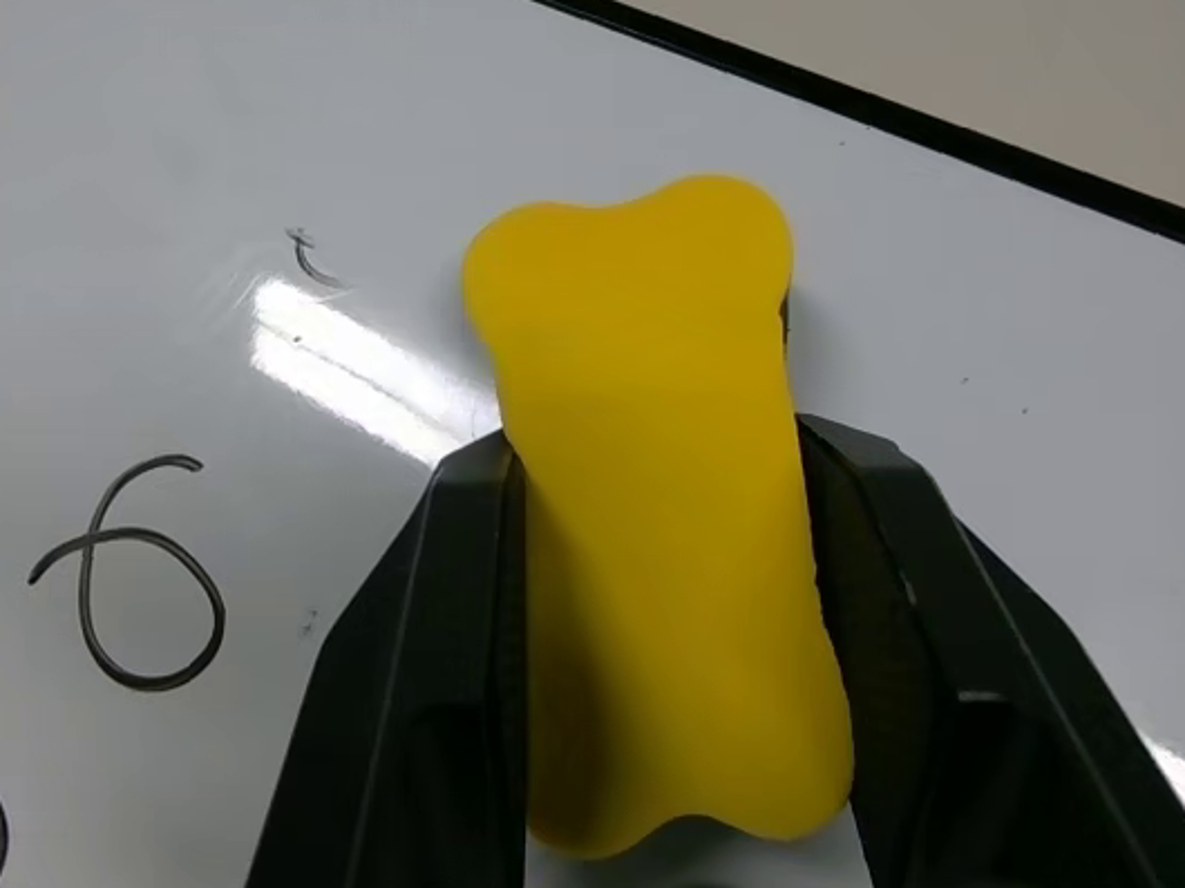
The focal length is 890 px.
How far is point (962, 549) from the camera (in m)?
0.071
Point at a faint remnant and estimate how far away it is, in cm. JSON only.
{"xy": [83, 544], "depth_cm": 11.4}
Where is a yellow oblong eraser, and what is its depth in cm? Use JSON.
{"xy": [685, 681], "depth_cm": 8.2}
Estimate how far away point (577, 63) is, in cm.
12.9
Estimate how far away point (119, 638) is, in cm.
11.0
